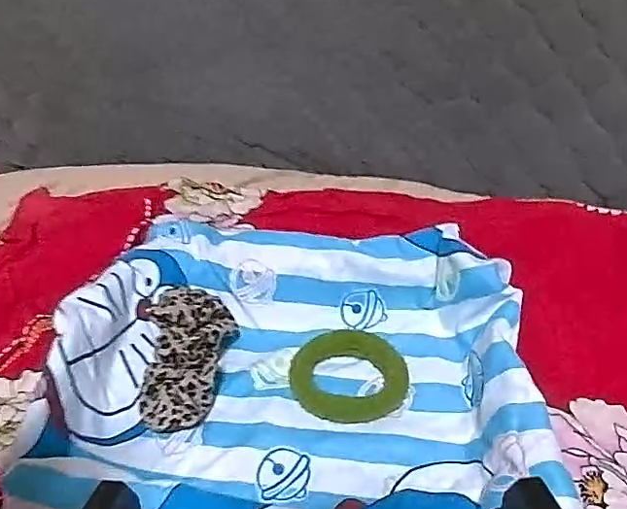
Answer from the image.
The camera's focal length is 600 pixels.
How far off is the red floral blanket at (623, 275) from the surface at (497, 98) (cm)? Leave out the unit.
24.1

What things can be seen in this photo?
Green ring, leopard-print scrunchie, striped cartoon cloth, red floral blanket, grey quilted surface

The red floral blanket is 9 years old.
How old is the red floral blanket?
The red floral blanket is 9 years old.

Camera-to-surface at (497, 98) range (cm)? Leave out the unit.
60.3

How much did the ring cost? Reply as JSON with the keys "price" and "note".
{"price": null, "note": "The photo doesn't show what the ring cost."}

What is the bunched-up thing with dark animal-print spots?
It looks like a leopard-print hair scrunchie.

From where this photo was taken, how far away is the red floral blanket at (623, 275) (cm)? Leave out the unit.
46.2

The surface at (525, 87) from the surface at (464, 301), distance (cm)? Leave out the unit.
30.0

